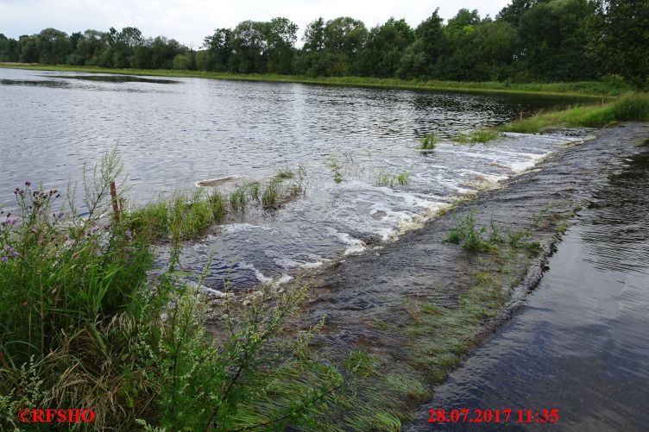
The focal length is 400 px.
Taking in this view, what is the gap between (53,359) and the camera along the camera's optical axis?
132 inches

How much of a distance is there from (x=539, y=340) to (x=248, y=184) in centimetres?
1128

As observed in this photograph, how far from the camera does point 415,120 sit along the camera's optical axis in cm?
3866

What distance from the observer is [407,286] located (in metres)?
7.37

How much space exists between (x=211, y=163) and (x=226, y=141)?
6019 mm

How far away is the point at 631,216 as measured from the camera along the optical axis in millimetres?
10992

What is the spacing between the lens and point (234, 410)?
10.4ft

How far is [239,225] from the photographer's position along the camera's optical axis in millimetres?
11742

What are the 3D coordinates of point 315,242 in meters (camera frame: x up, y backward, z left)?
(-0.71, -10.63, 0.24)

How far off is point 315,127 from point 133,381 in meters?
30.5

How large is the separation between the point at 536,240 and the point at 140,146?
68.6 ft

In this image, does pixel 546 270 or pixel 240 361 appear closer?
pixel 240 361

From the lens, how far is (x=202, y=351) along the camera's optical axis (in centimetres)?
334

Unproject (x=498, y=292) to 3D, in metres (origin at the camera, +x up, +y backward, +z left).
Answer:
(-1.31, -6.89, -2.97)

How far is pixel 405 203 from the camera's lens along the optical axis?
14.1 metres

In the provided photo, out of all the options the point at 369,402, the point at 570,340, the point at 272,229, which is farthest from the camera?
the point at 272,229

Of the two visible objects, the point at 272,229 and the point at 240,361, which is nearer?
the point at 240,361

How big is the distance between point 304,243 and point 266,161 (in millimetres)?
10785

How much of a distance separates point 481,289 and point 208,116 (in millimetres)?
34115

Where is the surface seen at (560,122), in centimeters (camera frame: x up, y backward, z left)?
(818, -3506, -2051)

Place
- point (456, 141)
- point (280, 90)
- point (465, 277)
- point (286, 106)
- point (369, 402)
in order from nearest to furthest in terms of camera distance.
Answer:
point (369, 402) < point (465, 277) < point (456, 141) < point (286, 106) < point (280, 90)

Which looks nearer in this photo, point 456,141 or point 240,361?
point 240,361

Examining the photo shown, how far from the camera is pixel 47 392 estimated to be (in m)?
2.95
